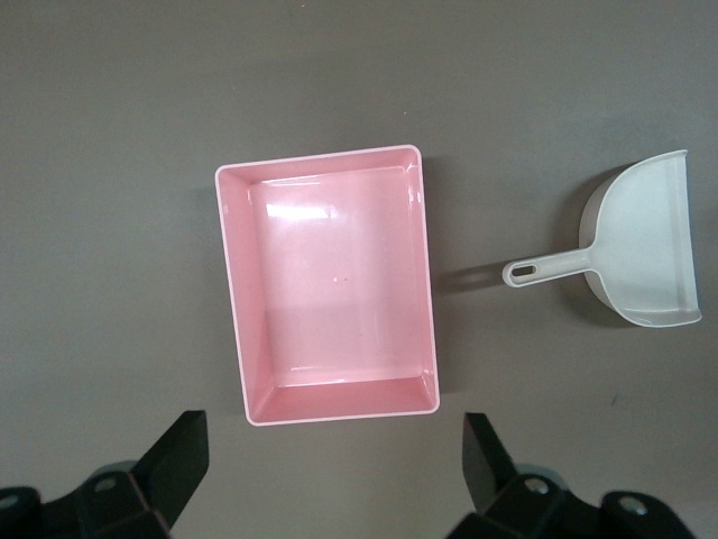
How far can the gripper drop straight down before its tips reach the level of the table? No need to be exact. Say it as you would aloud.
Four hundred fifty-five millimetres.

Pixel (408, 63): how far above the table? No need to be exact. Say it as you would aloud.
Zero millimetres.

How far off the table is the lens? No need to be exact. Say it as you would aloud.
Six hundred twelve millimetres.

